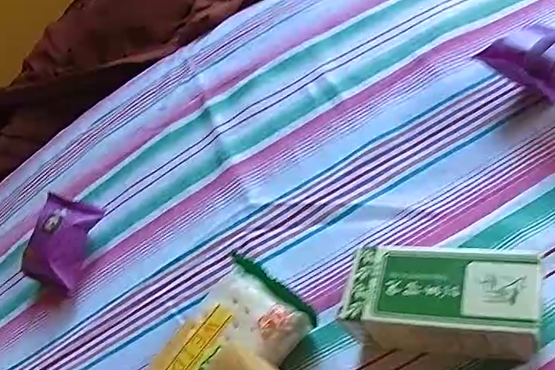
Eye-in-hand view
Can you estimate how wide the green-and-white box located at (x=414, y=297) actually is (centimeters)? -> 3.8 centimeters.
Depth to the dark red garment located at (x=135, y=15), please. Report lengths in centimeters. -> 42.4 centimeters.
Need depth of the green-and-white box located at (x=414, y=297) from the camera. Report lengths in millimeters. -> 164 millimeters.
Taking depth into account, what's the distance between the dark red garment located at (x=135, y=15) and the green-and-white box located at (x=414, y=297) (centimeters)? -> 42.8 centimeters.
